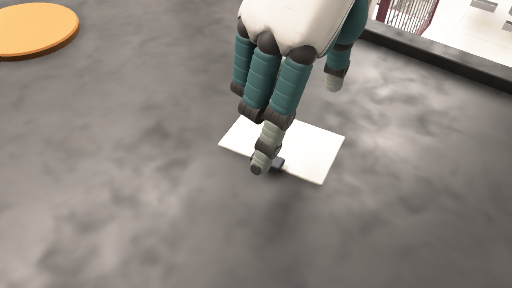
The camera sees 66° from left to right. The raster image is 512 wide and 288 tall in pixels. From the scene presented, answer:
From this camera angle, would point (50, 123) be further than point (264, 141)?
Yes

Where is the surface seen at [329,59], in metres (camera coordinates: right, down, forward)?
(0.059, -0.068, 0.315)

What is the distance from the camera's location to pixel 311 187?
12.90 inches

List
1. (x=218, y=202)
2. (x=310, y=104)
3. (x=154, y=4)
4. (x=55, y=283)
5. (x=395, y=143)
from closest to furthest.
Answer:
1. (x=55, y=283)
2. (x=218, y=202)
3. (x=395, y=143)
4. (x=310, y=104)
5. (x=154, y=4)

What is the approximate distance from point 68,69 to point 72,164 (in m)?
0.145

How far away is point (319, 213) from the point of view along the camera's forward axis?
31.0 centimetres

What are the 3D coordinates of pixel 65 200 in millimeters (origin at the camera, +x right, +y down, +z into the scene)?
(-150, 45, 310)

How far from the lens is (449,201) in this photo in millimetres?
322

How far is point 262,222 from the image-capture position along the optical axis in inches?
11.90

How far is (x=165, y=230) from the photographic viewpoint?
295 millimetres

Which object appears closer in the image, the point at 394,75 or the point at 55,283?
the point at 55,283

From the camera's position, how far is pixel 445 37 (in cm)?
219.8

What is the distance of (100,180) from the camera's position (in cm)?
32.5

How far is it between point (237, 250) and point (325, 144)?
0.430 feet

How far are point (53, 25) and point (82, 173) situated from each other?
244mm

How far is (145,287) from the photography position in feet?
0.866

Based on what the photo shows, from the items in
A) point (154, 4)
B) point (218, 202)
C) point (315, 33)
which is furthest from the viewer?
point (154, 4)

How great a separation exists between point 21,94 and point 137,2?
0.712 ft

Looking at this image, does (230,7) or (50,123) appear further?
(230,7)

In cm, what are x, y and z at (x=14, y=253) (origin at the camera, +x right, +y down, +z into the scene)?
(-17.0, 7.7, 27.8)

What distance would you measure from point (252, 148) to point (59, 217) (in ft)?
0.538

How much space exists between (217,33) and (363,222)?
30.3cm

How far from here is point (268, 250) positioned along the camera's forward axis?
11.26 inches
